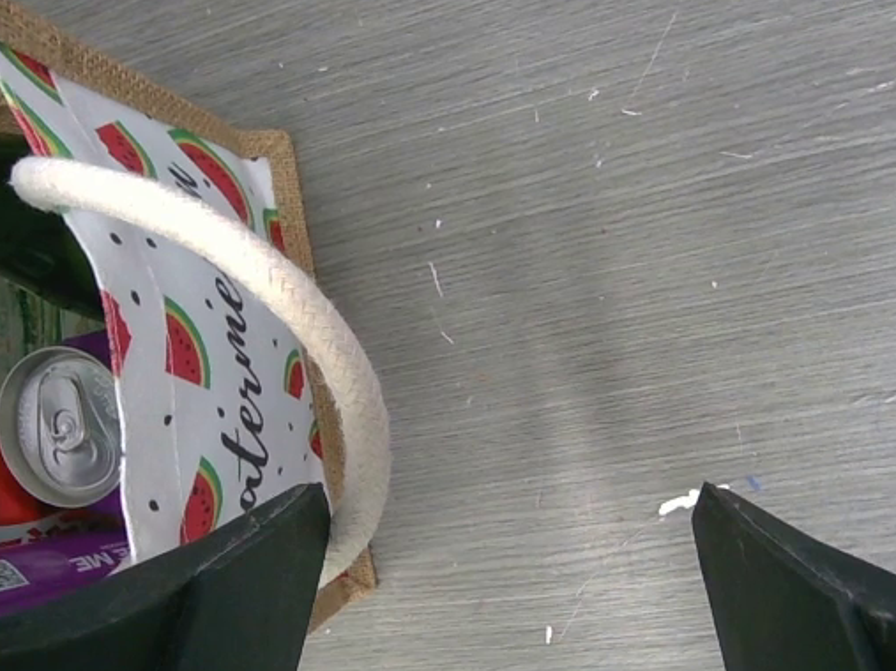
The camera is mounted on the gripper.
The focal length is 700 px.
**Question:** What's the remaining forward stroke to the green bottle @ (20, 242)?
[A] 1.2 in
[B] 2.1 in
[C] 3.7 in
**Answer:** C

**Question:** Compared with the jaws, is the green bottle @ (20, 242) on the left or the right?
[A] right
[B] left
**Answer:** B

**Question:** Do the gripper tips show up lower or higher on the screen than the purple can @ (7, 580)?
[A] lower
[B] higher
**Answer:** B

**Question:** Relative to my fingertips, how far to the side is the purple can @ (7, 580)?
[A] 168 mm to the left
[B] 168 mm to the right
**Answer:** A

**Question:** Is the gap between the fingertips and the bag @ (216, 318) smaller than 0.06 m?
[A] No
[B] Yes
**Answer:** A

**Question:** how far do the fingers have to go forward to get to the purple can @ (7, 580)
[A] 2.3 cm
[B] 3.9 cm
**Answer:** A

